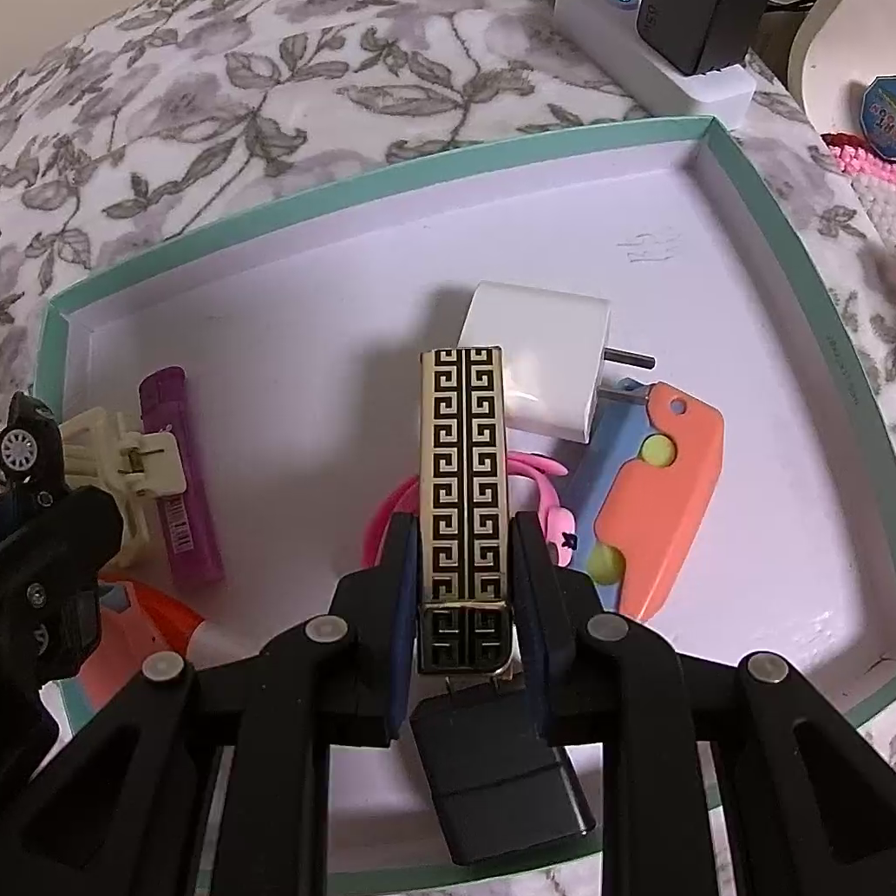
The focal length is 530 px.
What's the distance between the orange case located at (660, 490) and the patterned bar located at (465, 464)?
Answer:
About 6.2 cm.
How far should the jaws open to grab the patterned bar?
Answer:
I'd say 2.0 cm.
If I'm looking through this camera, how far away is the white plug?
Answer:
About 14.9 cm from the camera.
Range to the orange case?
Answer:
Maybe 14.4 cm.
For my depth test, please say which of the black block and the purple tube is the farther object.
Answer:
The purple tube sits farther back.
